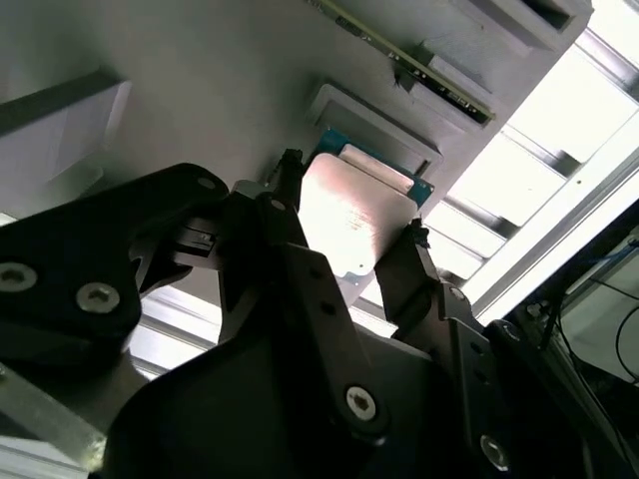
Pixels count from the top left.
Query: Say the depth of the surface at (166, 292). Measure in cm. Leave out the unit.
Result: 22.9
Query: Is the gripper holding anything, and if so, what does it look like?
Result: Yes, it has a flat, shiny metal plate with rounded corners on a blue-green board between its fingers.
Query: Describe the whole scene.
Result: A black robotic gripper with visible screws reaches toward a grey fixture with raised, slot-like holders, and a shiny metal-topped piece with a blue-green board sits between its fingers. A thin green circuit board stands in another slot nearby. Bright, white slatted surfaces show around the fixture, and dark cables are visible at the right edge.
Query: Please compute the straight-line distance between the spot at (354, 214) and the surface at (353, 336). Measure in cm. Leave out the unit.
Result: 7.2
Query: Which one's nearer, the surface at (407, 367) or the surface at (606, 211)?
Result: surface at (407, 367)
